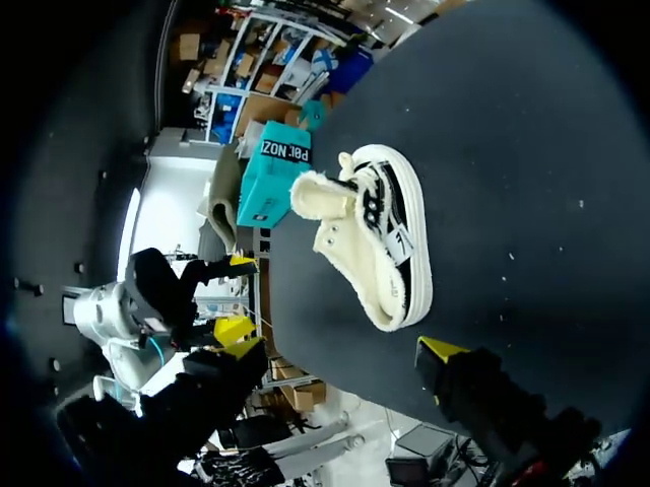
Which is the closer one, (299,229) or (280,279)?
(299,229)

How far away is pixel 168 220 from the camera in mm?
2570

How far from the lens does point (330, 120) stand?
482 millimetres

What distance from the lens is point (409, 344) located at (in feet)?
0.836

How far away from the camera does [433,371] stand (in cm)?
7.8

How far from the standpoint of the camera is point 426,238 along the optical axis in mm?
230

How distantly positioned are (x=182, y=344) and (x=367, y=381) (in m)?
0.288

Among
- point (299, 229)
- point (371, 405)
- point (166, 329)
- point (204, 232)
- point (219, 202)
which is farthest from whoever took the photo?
point (204, 232)

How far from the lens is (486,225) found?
180mm

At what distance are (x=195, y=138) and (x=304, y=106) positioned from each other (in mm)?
2719

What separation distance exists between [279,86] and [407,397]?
119.99 inches

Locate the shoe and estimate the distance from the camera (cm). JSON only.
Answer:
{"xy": [375, 238], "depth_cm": 20.3}

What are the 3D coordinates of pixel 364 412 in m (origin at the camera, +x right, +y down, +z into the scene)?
(0.196, 1.184, 1.326)

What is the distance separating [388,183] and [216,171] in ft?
6.672

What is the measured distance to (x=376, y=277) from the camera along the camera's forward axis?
0.265 metres

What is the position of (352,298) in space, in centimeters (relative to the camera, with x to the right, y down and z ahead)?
(2.5, 6.9, 36.4)

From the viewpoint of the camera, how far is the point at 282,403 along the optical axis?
2.151 metres

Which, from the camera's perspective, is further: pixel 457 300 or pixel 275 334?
pixel 275 334
